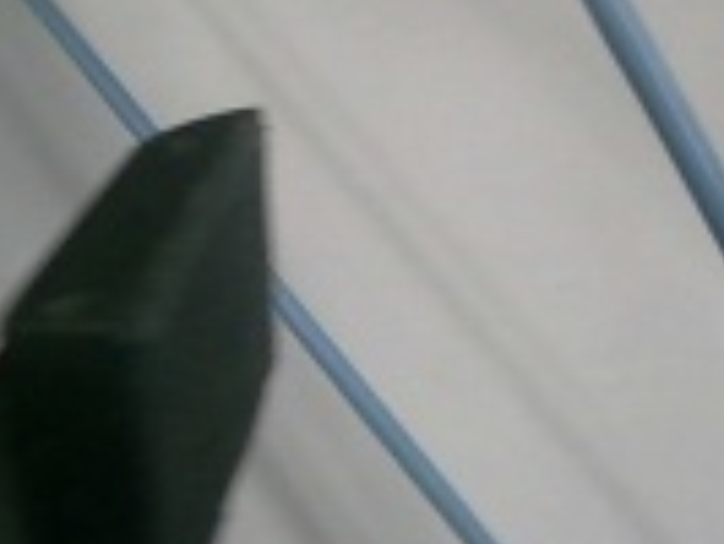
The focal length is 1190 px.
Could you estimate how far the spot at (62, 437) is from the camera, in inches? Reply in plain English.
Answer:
The spot at (62, 437) sits 2.9 inches from the camera.
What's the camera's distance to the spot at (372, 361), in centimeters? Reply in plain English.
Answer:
In this image, the depth of the spot at (372, 361) is roughly 26.7 centimeters.
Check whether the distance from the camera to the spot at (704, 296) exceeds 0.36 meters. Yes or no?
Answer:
no
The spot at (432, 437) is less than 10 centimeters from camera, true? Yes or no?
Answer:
no
